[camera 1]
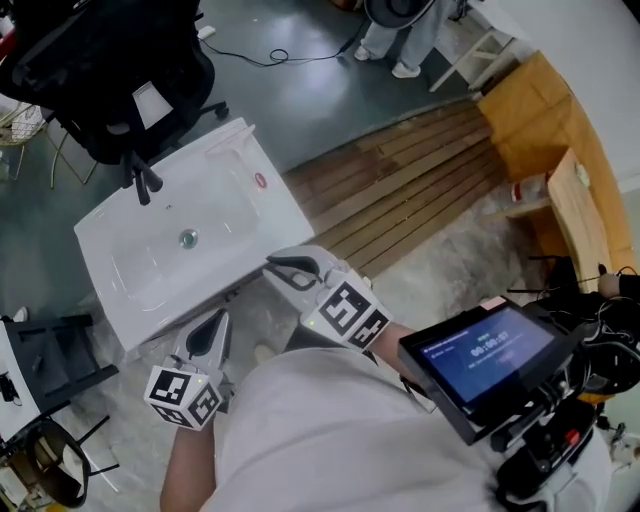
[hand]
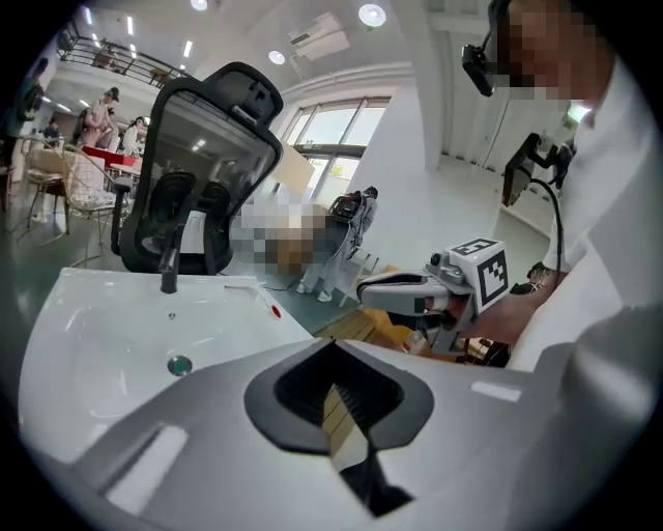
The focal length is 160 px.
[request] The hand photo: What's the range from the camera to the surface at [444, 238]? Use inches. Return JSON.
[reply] {"answer_in": 76.0}
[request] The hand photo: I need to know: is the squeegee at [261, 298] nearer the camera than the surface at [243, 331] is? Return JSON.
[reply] {"answer": false}
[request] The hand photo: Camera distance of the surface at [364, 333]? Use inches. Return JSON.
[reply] {"answer_in": 68.5}
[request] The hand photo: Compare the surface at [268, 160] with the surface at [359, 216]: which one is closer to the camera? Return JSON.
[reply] {"answer": "surface at [268, 160]"}
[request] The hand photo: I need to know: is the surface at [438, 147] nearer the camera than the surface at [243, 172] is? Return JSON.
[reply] {"answer": false}
